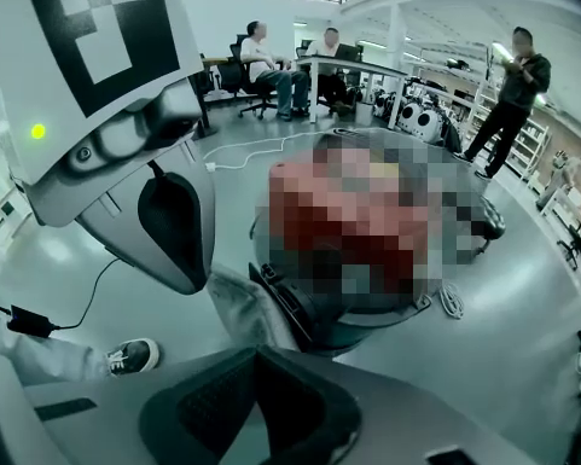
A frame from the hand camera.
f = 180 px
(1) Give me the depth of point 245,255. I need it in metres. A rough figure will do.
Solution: 0.61 metres
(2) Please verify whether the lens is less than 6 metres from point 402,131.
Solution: Yes
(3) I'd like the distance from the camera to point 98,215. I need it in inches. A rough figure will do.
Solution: 2 inches
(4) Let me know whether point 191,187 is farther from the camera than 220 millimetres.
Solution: No
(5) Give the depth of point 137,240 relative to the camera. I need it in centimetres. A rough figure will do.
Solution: 8 centimetres
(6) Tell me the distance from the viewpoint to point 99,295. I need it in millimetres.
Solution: 424 millimetres
